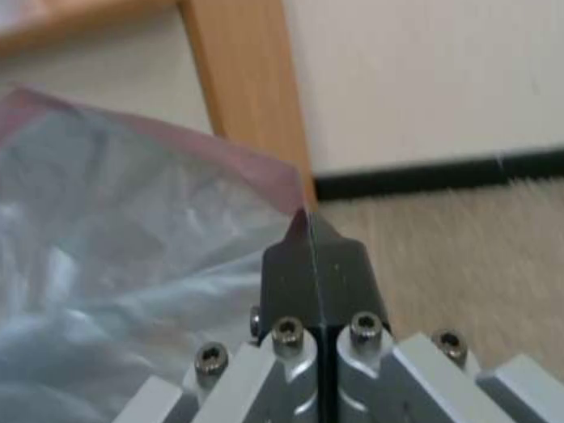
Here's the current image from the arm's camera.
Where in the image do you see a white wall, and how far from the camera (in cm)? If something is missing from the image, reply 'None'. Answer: (x=497, y=22), 61.9 centimetres
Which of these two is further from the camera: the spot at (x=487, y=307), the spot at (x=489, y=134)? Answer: spot at (x=489, y=134)
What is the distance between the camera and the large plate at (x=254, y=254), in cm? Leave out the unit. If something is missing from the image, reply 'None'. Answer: None
